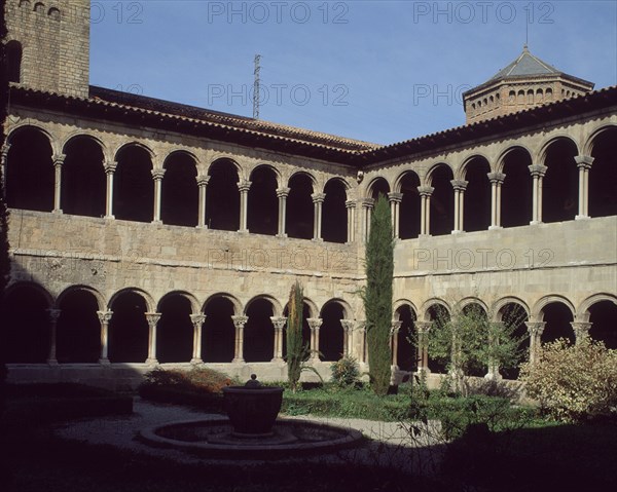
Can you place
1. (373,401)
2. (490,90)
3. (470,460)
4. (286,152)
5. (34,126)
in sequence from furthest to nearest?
1. (490,90)
2. (286,152)
3. (34,126)
4. (373,401)
5. (470,460)

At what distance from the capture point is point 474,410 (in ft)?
28.8

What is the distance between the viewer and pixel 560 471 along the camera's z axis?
9039mm

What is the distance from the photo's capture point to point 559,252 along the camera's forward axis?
62.2 feet

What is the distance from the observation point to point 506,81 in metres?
30.5

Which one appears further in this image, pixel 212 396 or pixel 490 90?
pixel 490 90

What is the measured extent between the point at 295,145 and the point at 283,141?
1.47 feet

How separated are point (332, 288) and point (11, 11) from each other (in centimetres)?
1201

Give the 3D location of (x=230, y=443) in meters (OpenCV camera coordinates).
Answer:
(-1.13, 2.86, 11.66)

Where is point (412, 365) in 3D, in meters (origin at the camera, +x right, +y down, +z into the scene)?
(3.06, 3.49, 23.55)

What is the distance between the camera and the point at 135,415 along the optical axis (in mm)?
15336

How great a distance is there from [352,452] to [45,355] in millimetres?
13069

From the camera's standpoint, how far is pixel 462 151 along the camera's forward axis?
855 inches

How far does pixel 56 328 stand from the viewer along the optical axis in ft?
67.6

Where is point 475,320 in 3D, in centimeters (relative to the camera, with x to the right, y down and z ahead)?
(398, 179, 1914)

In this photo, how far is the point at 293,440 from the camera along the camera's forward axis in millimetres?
12227

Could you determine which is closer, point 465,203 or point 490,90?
point 465,203

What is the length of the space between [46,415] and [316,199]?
1204cm

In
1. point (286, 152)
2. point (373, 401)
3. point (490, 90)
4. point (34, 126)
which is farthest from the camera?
point (490, 90)

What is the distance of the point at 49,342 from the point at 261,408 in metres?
9.96

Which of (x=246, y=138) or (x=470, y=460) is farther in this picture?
(x=246, y=138)

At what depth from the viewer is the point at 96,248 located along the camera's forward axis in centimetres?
2008

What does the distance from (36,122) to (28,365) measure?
5873 millimetres
